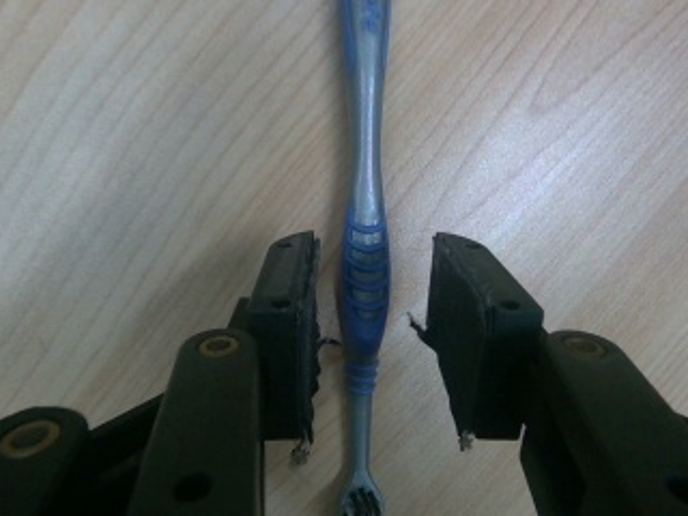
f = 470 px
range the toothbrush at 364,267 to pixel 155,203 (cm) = 6
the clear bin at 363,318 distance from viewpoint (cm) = clear bin not found
